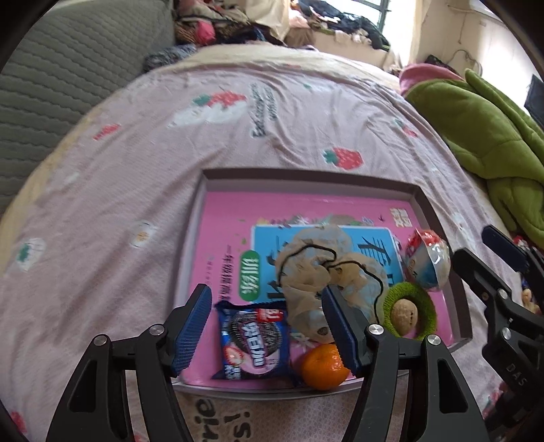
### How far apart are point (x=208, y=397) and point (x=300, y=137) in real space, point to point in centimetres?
36.7 cm

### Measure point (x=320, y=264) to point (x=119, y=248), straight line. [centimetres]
20.6 cm

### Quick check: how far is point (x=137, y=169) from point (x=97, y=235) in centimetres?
11.8 cm

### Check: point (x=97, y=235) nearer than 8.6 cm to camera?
no

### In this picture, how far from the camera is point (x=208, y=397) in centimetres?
13.0 cm

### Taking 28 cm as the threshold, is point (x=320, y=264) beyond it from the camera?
no

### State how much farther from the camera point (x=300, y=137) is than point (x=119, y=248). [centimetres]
13.3 cm

